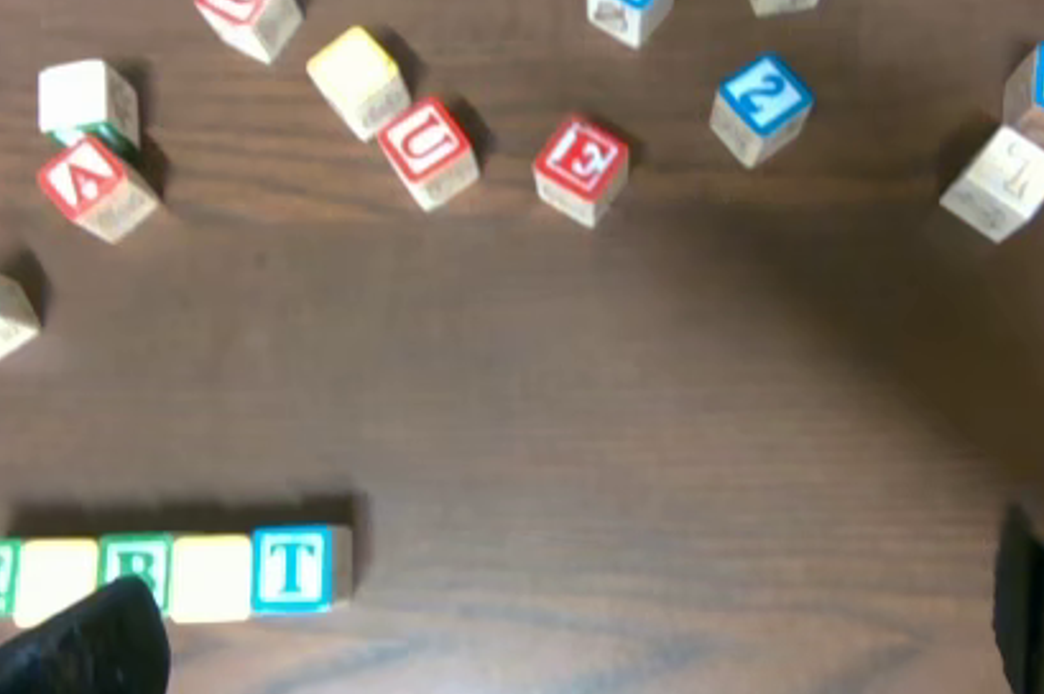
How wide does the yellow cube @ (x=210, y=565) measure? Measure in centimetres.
3.0 cm
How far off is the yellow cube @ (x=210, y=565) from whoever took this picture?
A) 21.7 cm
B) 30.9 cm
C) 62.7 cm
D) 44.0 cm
B
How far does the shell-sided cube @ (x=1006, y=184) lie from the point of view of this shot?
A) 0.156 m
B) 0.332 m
B
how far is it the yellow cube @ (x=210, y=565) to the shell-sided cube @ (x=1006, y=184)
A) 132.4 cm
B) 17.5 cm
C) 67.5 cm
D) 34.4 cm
D
